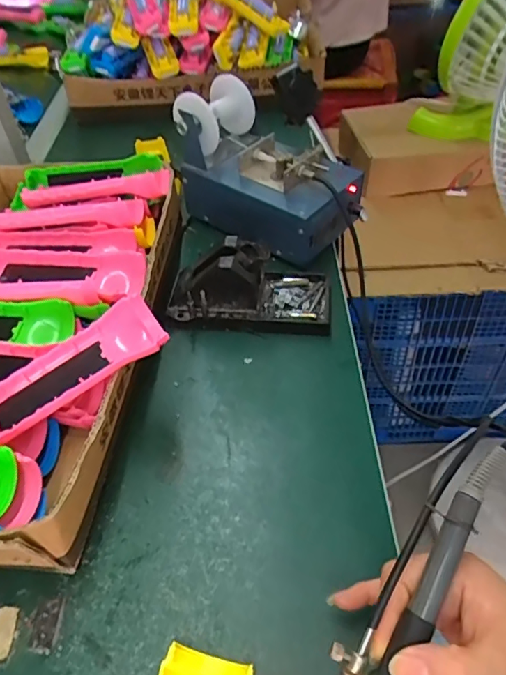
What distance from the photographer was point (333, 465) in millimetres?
403

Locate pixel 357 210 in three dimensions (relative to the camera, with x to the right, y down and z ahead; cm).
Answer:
(11.5, -13.9, 55.5)

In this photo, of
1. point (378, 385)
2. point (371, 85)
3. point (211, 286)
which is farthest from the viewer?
point (371, 85)

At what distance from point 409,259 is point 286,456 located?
52.1cm

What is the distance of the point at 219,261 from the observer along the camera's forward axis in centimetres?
46.0

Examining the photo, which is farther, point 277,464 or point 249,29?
point 249,29

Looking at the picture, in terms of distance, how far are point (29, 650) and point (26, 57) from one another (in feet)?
3.418

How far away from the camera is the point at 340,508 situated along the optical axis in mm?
376

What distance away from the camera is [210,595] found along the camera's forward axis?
0.334 metres

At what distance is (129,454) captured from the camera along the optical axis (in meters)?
0.406

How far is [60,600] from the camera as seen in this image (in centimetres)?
33.5

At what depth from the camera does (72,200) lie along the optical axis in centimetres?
53.3

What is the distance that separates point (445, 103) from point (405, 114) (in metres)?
0.074

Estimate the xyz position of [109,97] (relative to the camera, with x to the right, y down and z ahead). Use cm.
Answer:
(-21.8, -36.2, 76.8)

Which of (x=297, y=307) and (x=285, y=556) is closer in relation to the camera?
(x=285, y=556)

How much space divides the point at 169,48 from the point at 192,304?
1.558 ft

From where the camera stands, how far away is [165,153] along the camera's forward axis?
712 mm

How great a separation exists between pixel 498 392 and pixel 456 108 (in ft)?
1.920

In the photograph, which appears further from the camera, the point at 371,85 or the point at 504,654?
the point at 371,85

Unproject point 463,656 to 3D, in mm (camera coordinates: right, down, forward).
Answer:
(96, 145, 230)

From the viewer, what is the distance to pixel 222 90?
22.42 inches

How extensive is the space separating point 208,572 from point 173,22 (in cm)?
71.6

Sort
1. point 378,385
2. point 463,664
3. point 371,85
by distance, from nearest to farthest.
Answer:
1. point 463,664
2. point 378,385
3. point 371,85
